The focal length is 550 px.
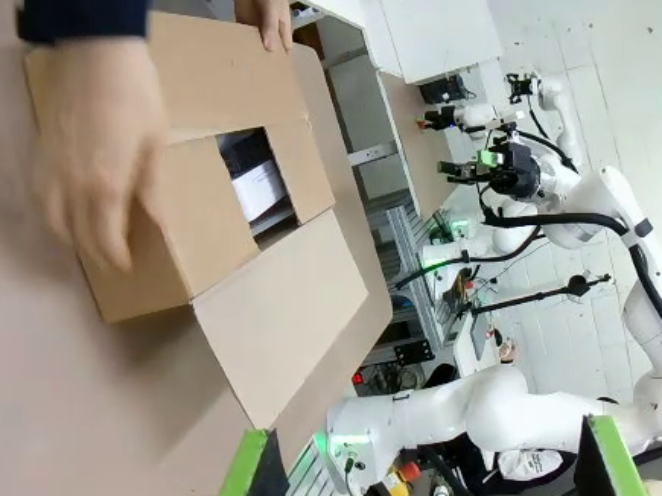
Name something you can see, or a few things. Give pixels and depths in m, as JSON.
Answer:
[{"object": "box", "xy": [207, 165], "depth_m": 0.483}]

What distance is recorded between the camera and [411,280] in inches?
80.24

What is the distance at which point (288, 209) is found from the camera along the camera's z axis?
642 millimetres

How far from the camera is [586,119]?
3152mm

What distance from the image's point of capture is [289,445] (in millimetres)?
679

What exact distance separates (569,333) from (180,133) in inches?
135.29

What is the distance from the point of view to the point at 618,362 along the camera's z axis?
329.2 centimetres

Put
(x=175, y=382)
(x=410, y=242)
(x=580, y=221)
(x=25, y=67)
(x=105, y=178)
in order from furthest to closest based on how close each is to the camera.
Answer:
(x=410, y=242) > (x=580, y=221) > (x=175, y=382) > (x=25, y=67) > (x=105, y=178)

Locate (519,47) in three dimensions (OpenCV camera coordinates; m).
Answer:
(1.156, -1.283, 3.180)

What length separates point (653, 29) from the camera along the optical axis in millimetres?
2850

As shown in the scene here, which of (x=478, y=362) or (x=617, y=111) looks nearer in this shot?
(x=478, y=362)

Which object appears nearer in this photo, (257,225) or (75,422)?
(75,422)

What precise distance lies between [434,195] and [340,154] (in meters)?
1.19

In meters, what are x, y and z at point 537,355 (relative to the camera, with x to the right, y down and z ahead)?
(1.387, 0.719, 3.467)

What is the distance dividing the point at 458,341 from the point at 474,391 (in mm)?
1143

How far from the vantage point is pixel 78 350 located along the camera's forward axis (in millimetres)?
424

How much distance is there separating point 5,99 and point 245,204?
0.26m

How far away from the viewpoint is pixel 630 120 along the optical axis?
3.05 metres
